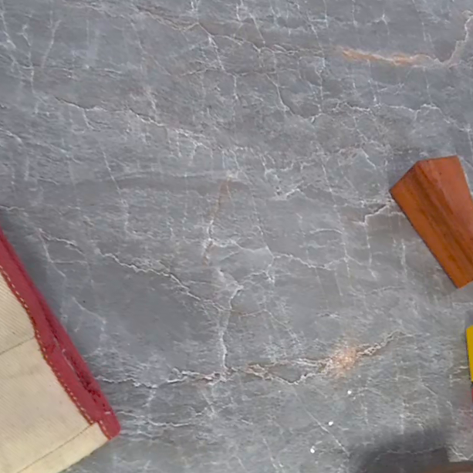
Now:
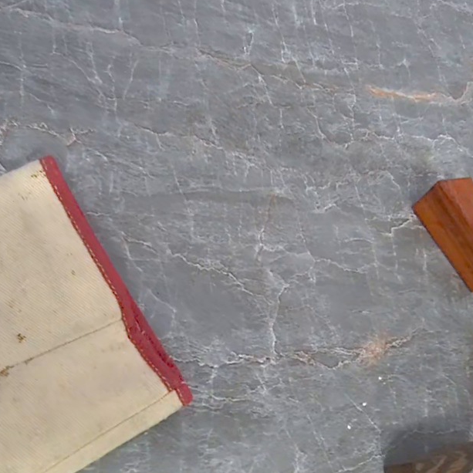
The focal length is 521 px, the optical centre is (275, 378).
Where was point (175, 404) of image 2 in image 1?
[98, 439]
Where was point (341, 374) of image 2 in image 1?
[304, 389]
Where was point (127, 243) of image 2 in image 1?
[47, 242]
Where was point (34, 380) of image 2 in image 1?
out of view
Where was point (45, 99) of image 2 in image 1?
out of view
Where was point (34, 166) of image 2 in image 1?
out of view
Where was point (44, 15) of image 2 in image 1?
out of view
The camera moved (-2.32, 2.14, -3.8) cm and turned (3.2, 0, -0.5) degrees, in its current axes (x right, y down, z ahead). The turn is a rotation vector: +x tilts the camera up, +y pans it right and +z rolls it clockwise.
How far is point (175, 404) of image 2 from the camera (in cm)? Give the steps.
In image 1: (98, 439)
Lens distortion: small
Without the rotation = (98, 439) rotated by (-3.2, 0, 0.5) degrees = (96, 467)
Disparity in x = 96 - 175 = -79 px
Pixels from centre = 96 - 275 = -179 px
Depth = (focal length * move right - pixels from centre * move ahead) / disparity = (521 * (-2.32) - (-179) * (-3.8)) / (-79) = (-1208.72 - 680.2) / (-79) = -1888.92 / (-79) = 23.9 cm
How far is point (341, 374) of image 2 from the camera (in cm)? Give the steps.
In image 1: (304, 389)
Lens distortion: small
Without the rotation = (304, 389) rotated by (-3.2, 0, 0.5) degrees = (304, 418)
Disparity in y = 418 - 374 = 44 px
Pixels from centre = 418 - 378 = 40 px
Depth = (focal length * move down - pixels from centre * move ahead) / disparity = (521 * 2.14 - 40 * (-3.8)) / 44 = (1114.94 - (-152)) / 44 = 1266.94 / 44 = 28.8 cm
